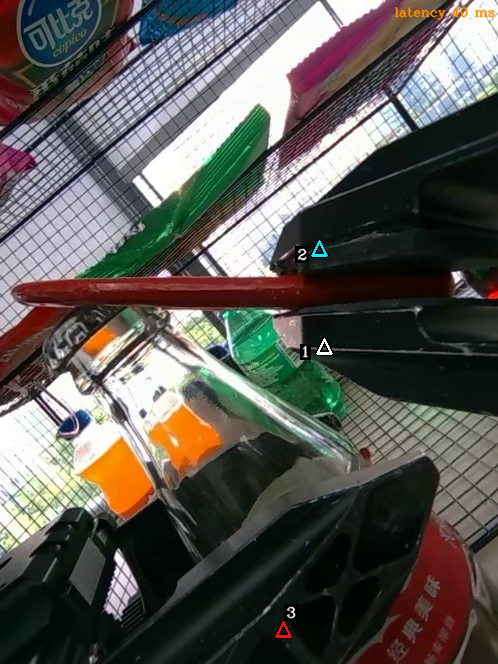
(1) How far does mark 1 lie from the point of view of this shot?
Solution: I'd say 7.4 centimeters.
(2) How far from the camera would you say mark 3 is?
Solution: I'd estimate 6.6 centimeters.
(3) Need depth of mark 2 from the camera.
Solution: It's about 7.4 centimeters away.
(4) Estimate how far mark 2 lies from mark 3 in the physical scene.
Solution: 6.4 centimeters
